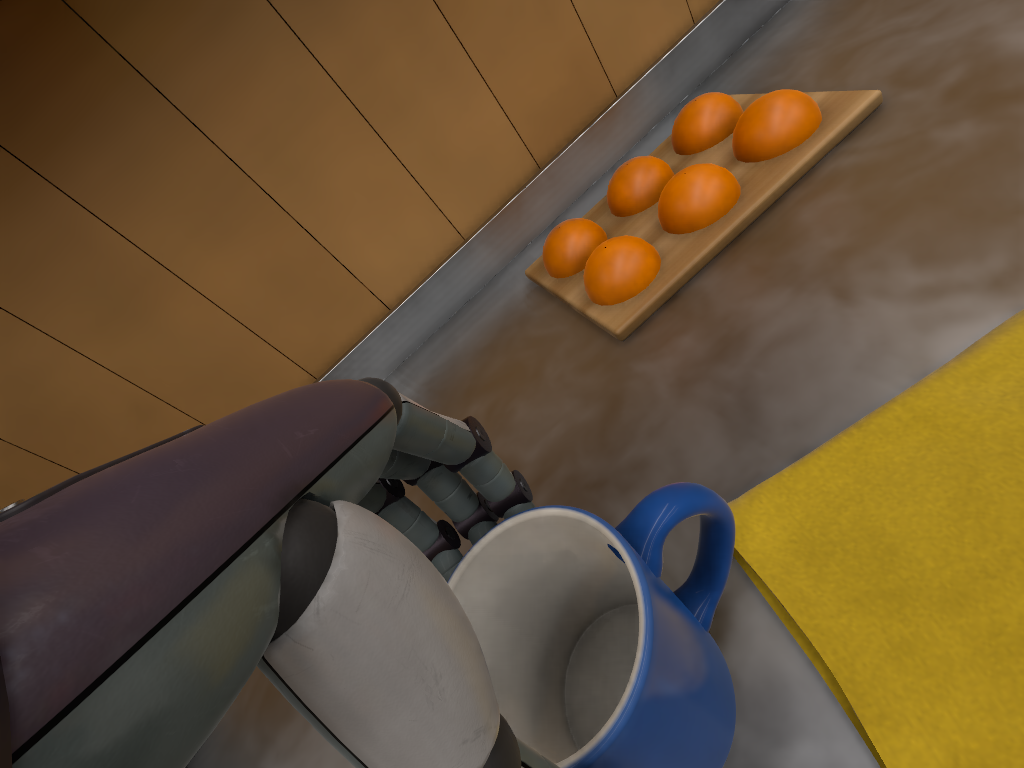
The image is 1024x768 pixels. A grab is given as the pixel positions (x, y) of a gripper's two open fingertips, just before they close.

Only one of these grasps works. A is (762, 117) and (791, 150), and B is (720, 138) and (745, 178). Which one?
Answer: A

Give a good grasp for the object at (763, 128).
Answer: [[725, 146], [828, 118]]

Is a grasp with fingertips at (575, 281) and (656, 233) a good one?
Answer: No

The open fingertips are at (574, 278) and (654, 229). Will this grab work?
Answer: No

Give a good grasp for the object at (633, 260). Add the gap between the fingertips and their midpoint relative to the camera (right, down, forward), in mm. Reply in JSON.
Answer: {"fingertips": [[578, 291], [662, 243]], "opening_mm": 86, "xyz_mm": [99, -107, 457]}

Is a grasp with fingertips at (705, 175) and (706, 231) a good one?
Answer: Yes

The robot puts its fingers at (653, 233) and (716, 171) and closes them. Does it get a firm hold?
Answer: Yes

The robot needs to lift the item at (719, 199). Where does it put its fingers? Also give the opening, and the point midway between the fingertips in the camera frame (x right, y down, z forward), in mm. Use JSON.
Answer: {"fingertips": [[651, 222], [747, 186]], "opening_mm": 86, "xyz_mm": [167, -162, 446]}

